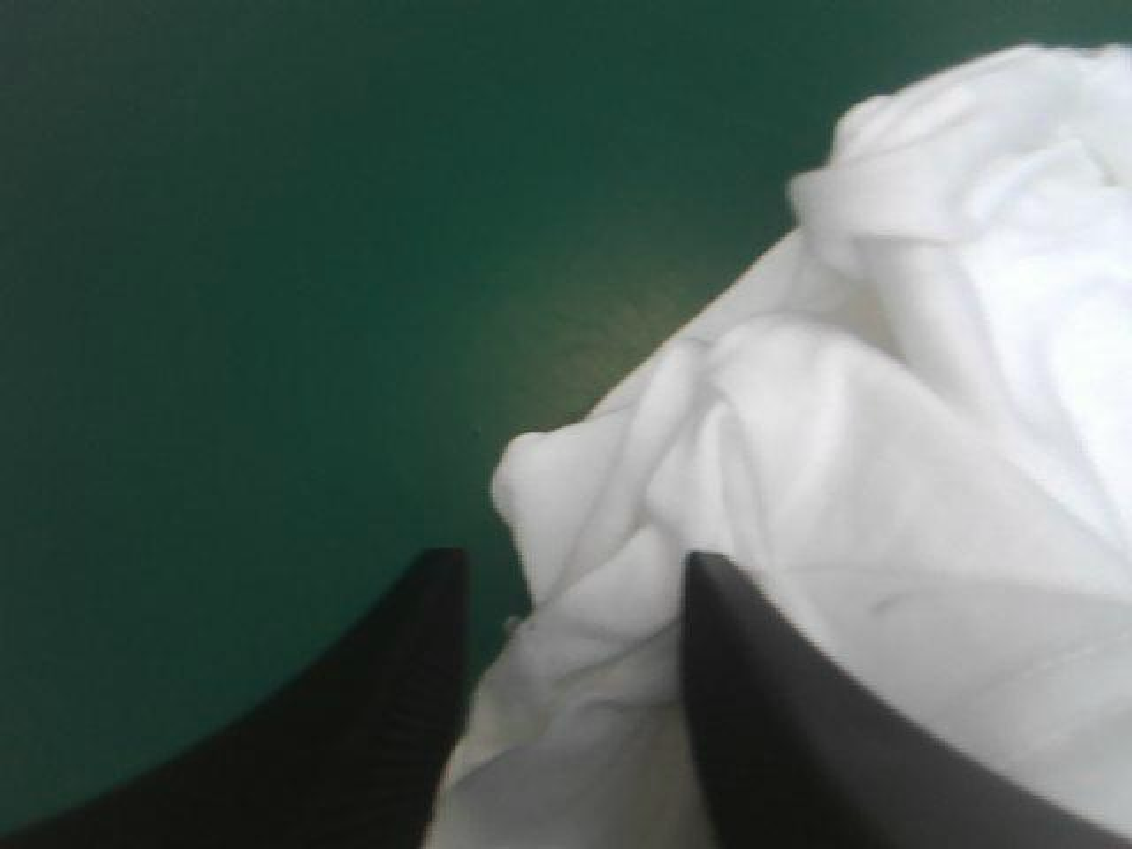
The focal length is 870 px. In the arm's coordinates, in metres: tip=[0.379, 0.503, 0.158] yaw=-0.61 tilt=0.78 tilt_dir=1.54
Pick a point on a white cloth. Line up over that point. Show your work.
White cloth: pixel (890, 423)
Where the gripper would land: (597, 614)
Gap right in the image: about 0.041 m
Gap up in the image: about 0.026 m
Image right, in the arm's axes = (cos(yaw), sin(yaw)) = (cos(-0.61), sin(-0.61)) = (0.820, -0.573)
Image up, in the arm's axes = (-sin(yaw), cos(yaw)) = (0.573, 0.820)
Move = gap right * image right + gap up * image up = 0.041 * (0.820, -0.573) + 0.026 * (0.573, 0.820) = (0.049, -0.002) m
Goal = tip + move = (0.379, 0.503) + (0.049, -0.002) = (0.428, 0.501) m
Distance to move = sqrt(0.049^2 + (-0.002)^2) = 0.049 m
Lined up already (within 0.02 m)? 0.049 >= 0.02, so no
